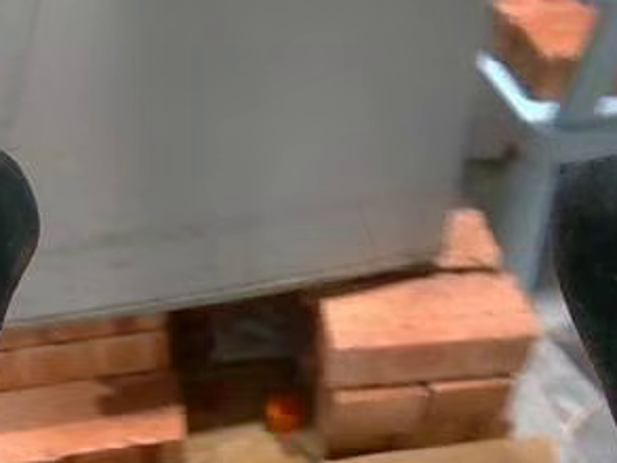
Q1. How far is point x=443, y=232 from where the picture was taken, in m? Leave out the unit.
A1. 0.885

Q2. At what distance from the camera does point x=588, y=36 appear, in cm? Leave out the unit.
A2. 87.5

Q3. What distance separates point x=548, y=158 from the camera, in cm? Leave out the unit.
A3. 98.4

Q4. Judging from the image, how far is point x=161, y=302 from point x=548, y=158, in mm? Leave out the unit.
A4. 460

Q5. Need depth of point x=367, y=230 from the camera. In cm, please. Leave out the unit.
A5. 85.2

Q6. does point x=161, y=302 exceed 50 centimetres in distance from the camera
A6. Yes.

